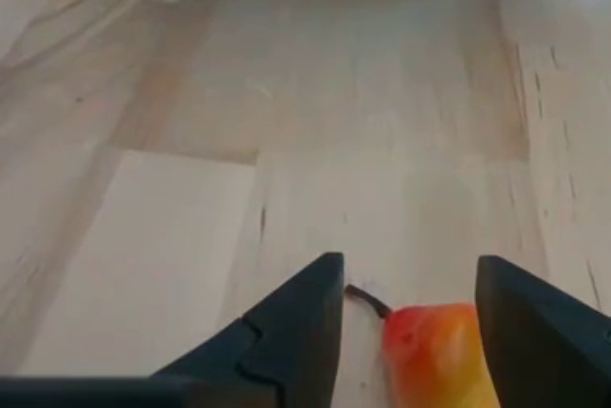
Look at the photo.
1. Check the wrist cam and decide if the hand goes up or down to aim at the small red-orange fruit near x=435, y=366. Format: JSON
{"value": "down"}
